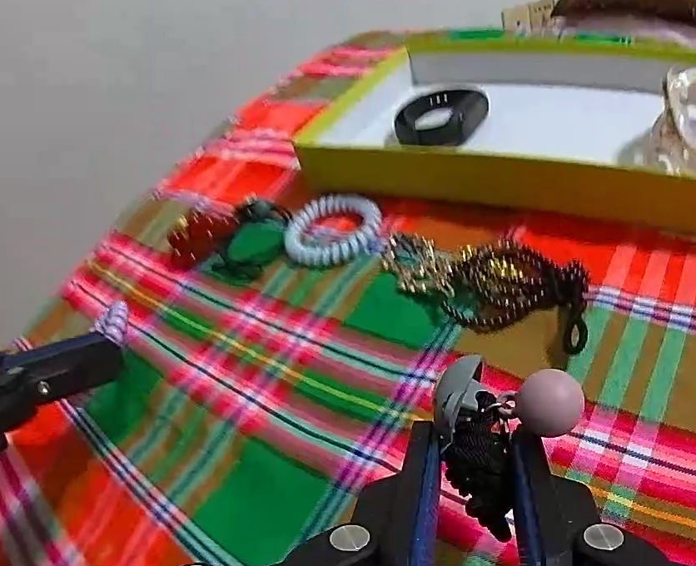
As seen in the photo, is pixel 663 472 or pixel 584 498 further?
pixel 663 472

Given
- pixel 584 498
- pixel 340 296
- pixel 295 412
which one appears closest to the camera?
pixel 584 498

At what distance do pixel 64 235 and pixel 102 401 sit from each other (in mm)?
814

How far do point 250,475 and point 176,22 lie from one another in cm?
88.9

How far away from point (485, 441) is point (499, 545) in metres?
0.057

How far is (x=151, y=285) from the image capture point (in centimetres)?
30.9

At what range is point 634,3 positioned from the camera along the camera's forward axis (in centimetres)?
40.7

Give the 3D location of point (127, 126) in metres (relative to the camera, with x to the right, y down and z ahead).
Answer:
(-0.431, -0.292, 0.882)

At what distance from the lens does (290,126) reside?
15.65 inches

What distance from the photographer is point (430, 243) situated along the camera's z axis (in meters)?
0.241

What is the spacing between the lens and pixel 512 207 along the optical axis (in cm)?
23.9

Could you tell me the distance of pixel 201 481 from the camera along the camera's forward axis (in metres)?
0.192

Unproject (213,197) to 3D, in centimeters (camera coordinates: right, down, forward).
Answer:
(-9.8, -6.0, 35.6)

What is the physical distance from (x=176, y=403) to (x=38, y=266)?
0.890 m

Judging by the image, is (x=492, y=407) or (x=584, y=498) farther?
(x=492, y=407)

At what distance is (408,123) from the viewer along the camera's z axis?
0.301 metres

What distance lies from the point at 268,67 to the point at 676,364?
3.163ft

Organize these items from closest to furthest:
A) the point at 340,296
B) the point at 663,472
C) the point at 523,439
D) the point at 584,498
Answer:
1. the point at 584,498
2. the point at 523,439
3. the point at 663,472
4. the point at 340,296

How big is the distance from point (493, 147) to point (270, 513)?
227mm

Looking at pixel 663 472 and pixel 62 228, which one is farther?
pixel 62 228

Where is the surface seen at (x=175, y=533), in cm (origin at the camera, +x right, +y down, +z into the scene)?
(-7.3, 9.5, 17.7)

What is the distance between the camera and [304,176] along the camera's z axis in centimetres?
30.9

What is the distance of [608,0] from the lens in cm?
43.3
